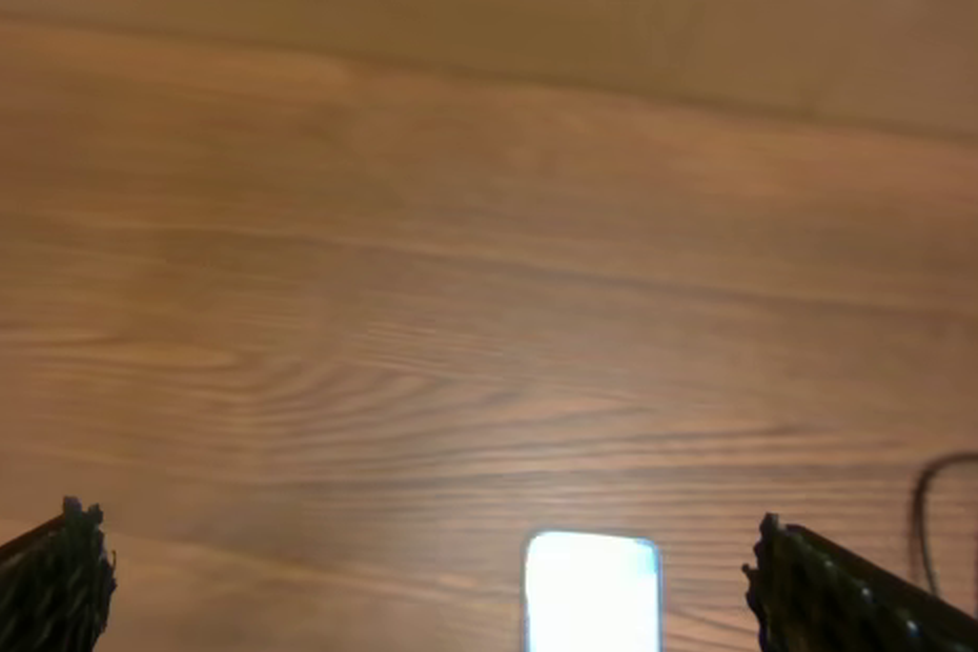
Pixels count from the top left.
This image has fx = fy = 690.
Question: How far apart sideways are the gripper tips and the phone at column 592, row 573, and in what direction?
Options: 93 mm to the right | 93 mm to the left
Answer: 93 mm to the right

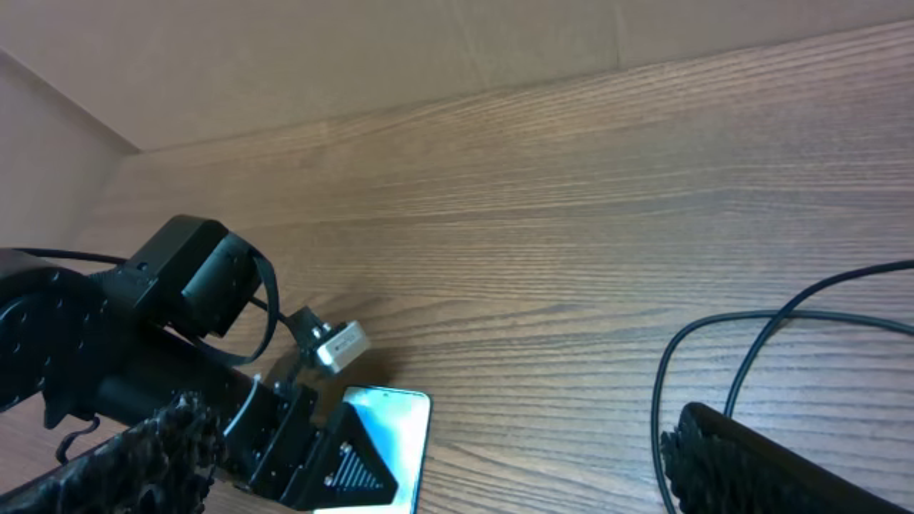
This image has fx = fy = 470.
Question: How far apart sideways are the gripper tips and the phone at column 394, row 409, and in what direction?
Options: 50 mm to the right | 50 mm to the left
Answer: 50 mm to the left

